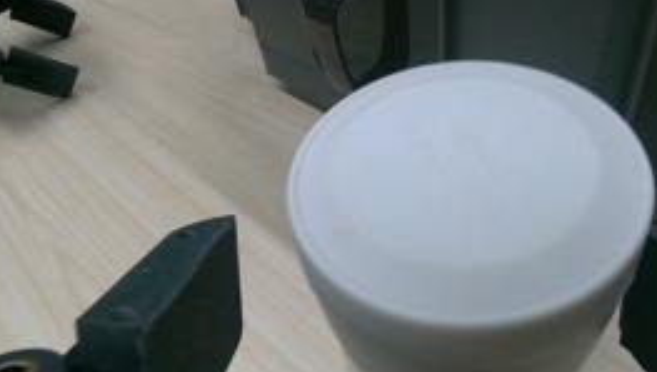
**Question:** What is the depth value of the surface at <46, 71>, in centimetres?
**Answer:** The depth is 37.2 centimetres.

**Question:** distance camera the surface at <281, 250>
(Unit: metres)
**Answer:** Looks like 0.259 metres.

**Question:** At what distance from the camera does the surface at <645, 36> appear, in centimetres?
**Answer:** Maybe 14.9 centimetres.

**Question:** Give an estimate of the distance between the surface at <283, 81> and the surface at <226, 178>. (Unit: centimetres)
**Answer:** That's roughly 7.4 centimetres.

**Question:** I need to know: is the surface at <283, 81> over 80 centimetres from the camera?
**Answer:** no

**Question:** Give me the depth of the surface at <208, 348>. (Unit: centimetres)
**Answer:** 8.6 centimetres from the camera.

